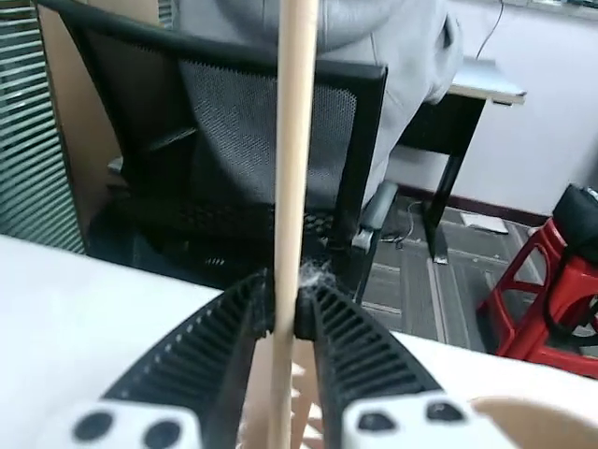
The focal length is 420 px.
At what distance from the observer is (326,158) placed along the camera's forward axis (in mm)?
611

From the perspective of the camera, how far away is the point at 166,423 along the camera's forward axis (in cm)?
7.3

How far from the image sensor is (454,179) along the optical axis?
6.044 ft

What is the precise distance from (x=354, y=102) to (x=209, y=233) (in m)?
0.390

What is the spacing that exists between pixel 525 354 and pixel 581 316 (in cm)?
19.4

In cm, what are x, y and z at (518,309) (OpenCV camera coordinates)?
(74.6, 29.8, 149.6)

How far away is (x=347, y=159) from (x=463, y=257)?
138.3 cm

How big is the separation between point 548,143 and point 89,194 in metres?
1.853

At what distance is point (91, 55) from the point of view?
62.3cm

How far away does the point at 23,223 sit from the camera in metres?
0.944

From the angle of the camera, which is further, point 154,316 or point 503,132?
point 503,132

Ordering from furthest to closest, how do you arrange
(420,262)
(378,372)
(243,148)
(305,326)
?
(420,262), (243,148), (305,326), (378,372)

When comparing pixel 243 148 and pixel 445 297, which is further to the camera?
pixel 445 297

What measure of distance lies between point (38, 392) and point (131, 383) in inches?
10.51

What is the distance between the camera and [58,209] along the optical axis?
3.412ft

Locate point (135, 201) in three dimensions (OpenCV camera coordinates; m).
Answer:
(-0.327, -0.044, 0.808)

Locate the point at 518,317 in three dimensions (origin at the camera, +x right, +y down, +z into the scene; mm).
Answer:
(728, 320, 1461)

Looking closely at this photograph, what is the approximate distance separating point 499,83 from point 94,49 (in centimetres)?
131.0

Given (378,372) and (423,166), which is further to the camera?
(423,166)

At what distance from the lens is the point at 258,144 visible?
0.645m

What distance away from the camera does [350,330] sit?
104mm

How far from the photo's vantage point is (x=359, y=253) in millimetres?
734

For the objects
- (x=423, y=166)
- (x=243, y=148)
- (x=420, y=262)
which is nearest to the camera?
(x=243, y=148)
